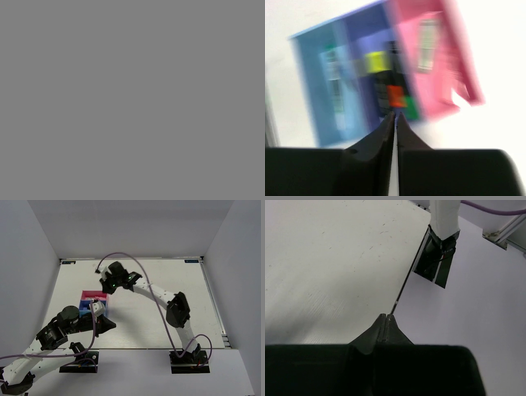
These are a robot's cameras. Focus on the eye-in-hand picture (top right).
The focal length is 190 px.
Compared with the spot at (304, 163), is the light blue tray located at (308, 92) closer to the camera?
No.
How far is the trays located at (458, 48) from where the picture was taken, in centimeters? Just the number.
27.9
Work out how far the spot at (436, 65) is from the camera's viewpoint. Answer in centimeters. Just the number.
30.0
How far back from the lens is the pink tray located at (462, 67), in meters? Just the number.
0.286
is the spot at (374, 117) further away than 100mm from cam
Yes.
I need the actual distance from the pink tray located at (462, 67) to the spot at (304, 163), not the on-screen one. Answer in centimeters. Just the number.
28.5
